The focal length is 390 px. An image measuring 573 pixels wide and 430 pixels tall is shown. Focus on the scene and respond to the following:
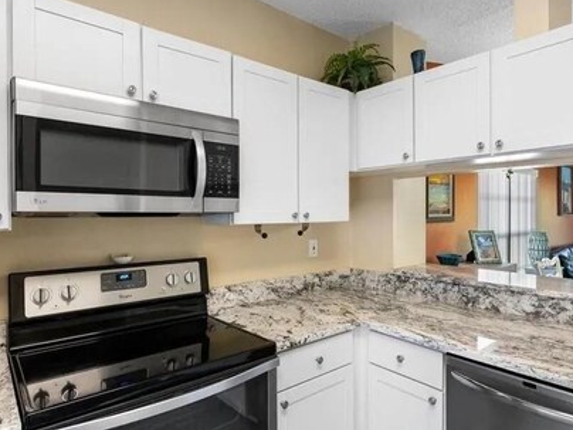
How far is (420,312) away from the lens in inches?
77.2

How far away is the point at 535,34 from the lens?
66.7 inches

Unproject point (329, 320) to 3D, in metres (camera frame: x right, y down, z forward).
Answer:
(0.22, 0.51, 1.85)

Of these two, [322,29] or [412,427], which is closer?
[412,427]

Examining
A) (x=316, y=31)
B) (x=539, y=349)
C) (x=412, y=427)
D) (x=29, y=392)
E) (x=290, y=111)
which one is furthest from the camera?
(x=316, y=31)

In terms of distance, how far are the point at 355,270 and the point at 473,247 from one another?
4.09ft

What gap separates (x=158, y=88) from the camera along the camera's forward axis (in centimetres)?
160

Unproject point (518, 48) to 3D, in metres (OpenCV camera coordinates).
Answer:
(1.00, -0.71, 1.60)

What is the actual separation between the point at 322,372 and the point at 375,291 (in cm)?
88

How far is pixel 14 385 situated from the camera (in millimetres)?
1178

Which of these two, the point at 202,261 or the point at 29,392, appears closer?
the point at 29,392

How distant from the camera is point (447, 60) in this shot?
3.15 metres

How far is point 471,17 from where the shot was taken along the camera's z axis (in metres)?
2.42

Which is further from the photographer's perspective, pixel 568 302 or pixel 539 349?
pixel 568 302

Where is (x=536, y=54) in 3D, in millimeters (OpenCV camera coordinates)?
(1041, -662, 1541)

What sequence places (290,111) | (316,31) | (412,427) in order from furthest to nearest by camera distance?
(316,31)
(290,111)
(412,427)

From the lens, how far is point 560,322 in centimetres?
171

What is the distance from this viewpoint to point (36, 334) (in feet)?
4.92

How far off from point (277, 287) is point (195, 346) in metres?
0.88

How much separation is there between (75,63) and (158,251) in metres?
0.87

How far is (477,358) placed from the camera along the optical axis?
4.64ft

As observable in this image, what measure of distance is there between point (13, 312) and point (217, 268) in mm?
888

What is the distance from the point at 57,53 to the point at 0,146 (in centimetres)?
38
